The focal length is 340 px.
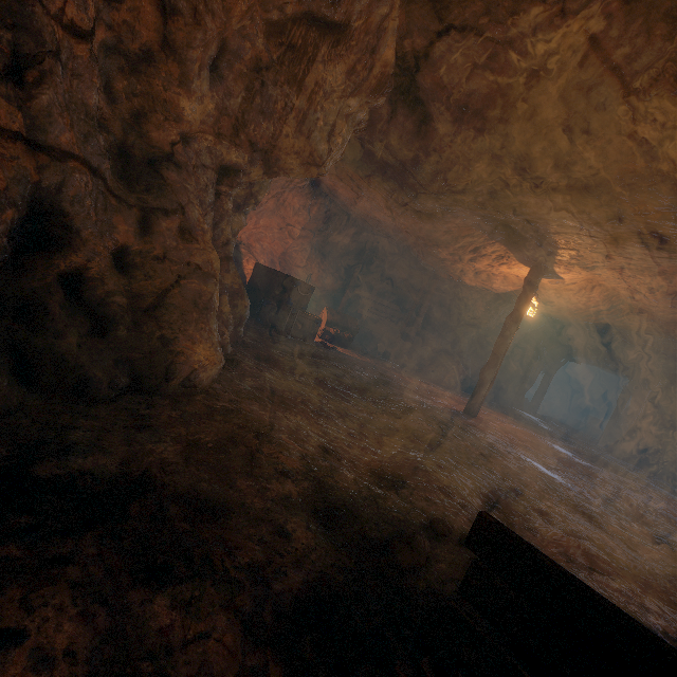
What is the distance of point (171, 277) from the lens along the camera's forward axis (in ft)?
12.3

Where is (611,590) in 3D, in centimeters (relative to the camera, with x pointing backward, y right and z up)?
(-289, 233, -215)

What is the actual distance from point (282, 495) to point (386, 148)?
651 centimetres

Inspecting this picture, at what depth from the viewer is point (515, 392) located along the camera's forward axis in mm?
19016

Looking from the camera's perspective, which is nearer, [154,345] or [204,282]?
[154,345]

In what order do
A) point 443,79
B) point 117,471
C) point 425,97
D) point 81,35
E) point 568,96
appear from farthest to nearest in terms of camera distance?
1. point 425,97
2. point 443,79
3. point 568,96
4. point 81,35
5. point 117,471

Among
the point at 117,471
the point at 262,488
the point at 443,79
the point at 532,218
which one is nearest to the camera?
the point at 117,471

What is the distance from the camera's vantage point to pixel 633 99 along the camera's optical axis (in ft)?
12.2

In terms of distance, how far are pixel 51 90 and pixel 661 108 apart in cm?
582

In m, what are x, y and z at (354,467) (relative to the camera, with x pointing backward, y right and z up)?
(-3.44, 0.17, -1.31)

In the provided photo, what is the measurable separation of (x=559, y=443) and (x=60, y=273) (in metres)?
14.0

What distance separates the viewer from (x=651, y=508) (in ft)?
25.1

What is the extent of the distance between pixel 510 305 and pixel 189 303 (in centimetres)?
1535

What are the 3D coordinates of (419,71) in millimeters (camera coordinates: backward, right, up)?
(-4785, 1144, 3776)

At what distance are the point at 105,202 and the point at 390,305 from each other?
1345 centimetres

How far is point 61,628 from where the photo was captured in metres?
1.14

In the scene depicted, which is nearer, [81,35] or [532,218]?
[81,35]

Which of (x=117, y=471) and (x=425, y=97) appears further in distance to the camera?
(x=425, y=97)

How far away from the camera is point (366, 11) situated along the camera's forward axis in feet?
12.5

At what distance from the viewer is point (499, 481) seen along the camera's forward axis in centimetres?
491

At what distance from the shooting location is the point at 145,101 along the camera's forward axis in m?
3.79

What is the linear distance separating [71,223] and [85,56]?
1.37 metres

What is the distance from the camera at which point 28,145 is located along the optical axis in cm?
246
